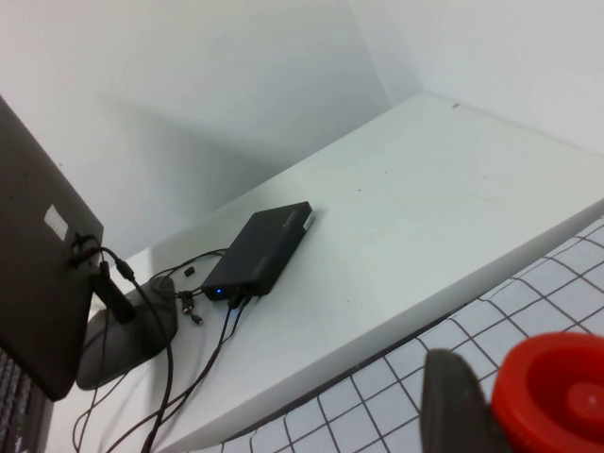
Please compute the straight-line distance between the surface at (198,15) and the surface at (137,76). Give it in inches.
7 in

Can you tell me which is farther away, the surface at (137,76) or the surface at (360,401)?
the surface at (137,76)

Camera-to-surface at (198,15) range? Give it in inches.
45 in

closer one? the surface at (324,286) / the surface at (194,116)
the surface at (324,286)

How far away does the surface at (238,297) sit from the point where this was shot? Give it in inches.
32 in

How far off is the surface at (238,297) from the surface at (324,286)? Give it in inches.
5 in

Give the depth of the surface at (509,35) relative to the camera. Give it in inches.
30 in

